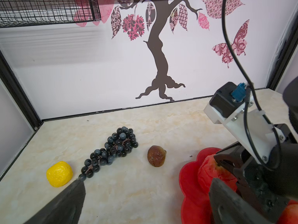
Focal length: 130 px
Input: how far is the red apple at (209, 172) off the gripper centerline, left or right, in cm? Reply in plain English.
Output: The left/right displacement of the red apple at (209, 172) relative to the tool tip is 12.4 cm right.
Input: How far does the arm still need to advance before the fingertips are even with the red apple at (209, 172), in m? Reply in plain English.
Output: The forward distance from the fingertips along the tool axis to the red apple at (209, 172) is 0.115 m.
